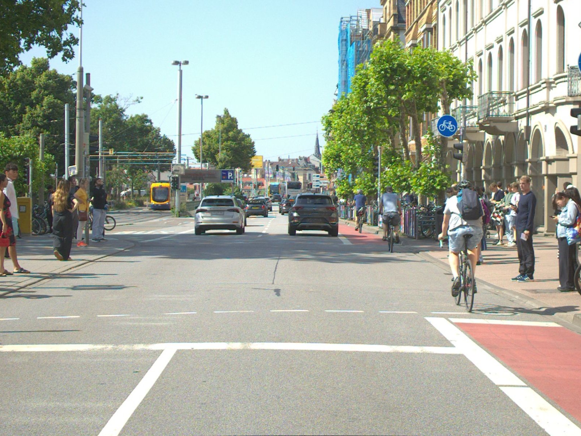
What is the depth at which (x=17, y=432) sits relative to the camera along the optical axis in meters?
7.89

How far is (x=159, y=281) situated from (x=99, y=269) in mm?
2797

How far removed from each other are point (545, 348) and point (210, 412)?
4962 mm

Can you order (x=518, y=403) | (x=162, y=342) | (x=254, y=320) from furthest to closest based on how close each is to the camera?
1. (x=254, y=320)
2. (x=162, y=342)
3. (x=518, y=403)

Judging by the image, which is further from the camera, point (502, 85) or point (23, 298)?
point (502, 85)

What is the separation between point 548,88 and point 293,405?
36.9 m

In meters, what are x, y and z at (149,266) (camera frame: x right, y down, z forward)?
(-2.69, 0.91, 23.78)

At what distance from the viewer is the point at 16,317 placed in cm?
1466

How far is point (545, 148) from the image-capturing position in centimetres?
4510

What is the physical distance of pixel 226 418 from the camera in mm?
8361

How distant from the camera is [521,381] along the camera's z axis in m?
10.2

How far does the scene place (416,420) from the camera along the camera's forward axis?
27.3ft

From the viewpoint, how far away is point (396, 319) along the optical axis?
14.6 m

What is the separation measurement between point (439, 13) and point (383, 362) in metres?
64.4

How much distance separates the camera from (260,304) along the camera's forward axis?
16.1 meters

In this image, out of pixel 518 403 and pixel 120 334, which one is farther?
pixel 120 334

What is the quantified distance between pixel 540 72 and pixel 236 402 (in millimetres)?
38267

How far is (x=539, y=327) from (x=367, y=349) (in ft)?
11.3

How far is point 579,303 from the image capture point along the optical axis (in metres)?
17.4

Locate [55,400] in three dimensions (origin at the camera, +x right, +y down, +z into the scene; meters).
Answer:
(-1.72, 1.32, 9.11)

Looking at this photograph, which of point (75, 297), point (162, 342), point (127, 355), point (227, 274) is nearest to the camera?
point (127, 355)

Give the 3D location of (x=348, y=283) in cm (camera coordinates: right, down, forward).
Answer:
(94, 106, 2036)

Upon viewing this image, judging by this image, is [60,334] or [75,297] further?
[75,297]
